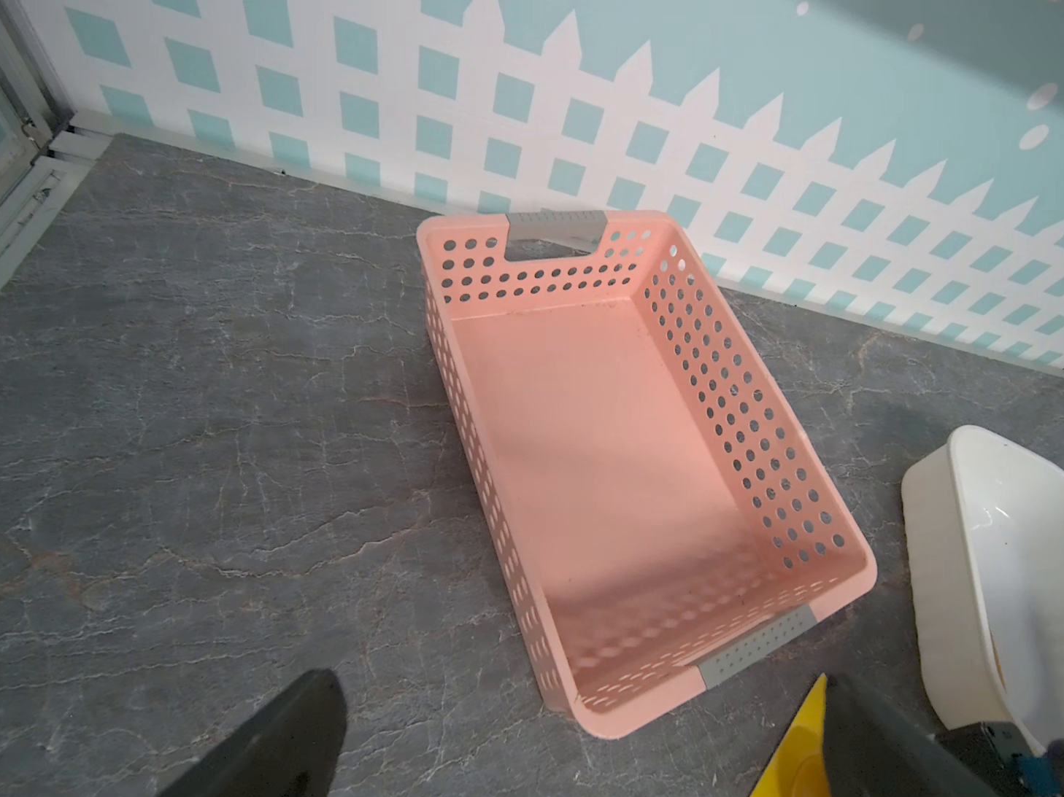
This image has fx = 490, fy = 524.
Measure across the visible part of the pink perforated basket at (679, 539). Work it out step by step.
Real size ≈ 29.8 cm
Edge pixels: (478, 215), (734, 672)
Size in pixels = √((734 - 478)² + (672 - 215)²) = 524 px
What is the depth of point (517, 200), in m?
0.477
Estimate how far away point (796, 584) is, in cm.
33.5
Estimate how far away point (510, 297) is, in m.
0.391
